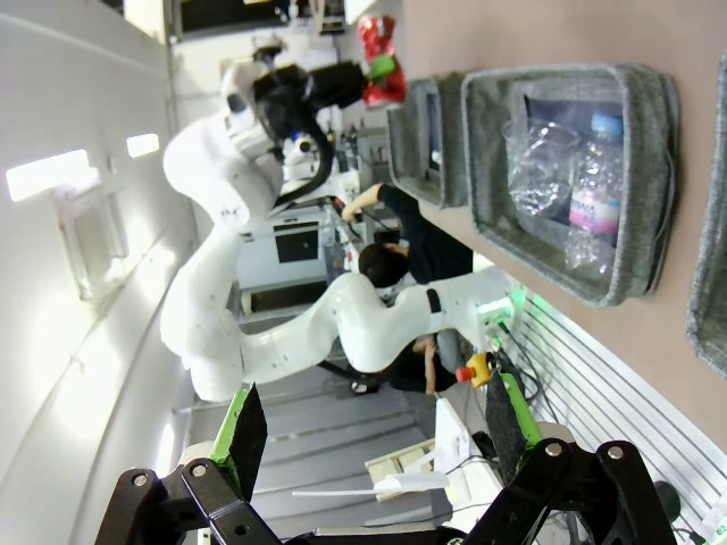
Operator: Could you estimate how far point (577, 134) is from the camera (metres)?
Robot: 0.408 m
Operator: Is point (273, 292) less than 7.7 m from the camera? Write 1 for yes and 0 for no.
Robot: 1
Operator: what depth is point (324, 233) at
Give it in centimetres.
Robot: 309.2 cm
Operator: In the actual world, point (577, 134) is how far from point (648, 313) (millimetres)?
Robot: 214 mm
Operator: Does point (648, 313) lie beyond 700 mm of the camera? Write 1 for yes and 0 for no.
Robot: 0
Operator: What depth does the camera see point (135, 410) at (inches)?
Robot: 104.6 in
